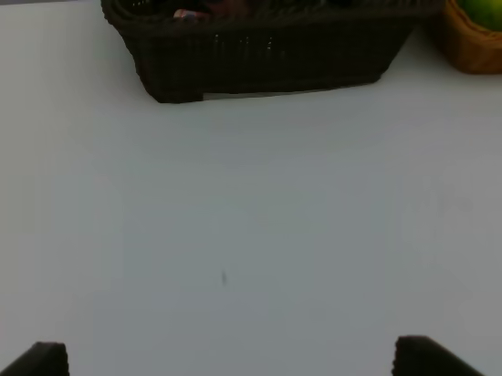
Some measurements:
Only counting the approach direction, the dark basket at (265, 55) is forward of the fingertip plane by 16 inches.
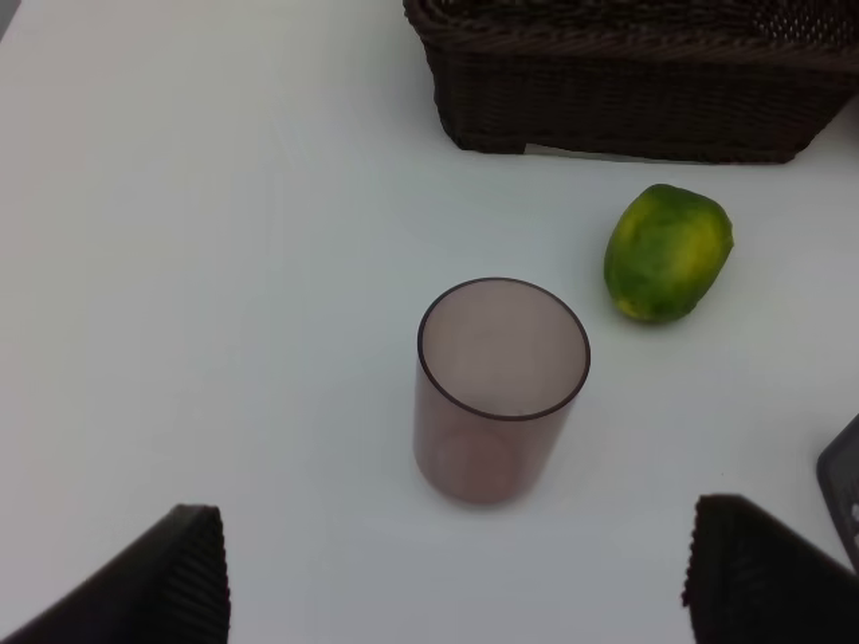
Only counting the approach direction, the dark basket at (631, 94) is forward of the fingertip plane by 16 inches.
